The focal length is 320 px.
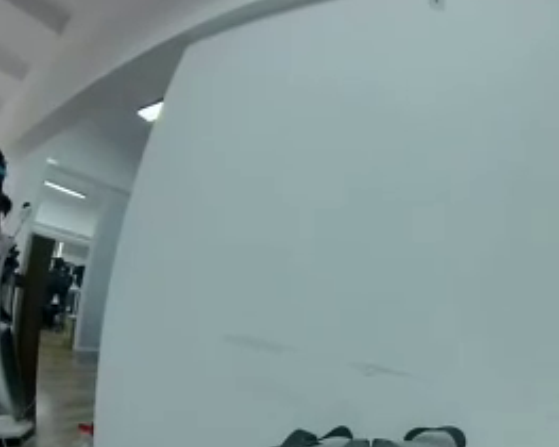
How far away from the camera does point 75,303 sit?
184.30 inches

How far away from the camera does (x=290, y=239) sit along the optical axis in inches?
29.22

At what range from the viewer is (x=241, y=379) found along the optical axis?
2.313 feet

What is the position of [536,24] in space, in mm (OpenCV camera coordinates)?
(572, -518, 571)

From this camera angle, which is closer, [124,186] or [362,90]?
[362,90]

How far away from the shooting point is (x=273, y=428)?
0.621 m

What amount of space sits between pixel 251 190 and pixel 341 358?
479 millimetres

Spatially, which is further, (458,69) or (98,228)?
(98,228)

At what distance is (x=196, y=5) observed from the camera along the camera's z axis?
4.476 ft

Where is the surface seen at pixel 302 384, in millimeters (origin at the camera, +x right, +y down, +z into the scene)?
(37, 330, 616)

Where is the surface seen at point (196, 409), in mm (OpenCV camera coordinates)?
(-234, 464, 758)

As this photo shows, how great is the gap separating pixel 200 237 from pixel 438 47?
785 millimetres

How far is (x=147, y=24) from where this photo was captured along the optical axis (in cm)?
163.3

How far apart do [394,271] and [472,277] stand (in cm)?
15.1

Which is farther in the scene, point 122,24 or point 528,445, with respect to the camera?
point 122,24

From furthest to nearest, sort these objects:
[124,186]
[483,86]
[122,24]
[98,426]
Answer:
[124,186]
[122,24]
[98,426]
[483,86]

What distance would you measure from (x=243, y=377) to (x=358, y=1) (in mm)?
1101

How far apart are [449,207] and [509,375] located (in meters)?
0.334

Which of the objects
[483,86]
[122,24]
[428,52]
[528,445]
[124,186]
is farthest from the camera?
[124,186]

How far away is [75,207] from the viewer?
446.6 cm

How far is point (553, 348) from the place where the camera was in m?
0.378

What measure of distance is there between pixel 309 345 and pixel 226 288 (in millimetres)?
273

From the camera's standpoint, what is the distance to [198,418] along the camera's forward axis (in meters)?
0.747
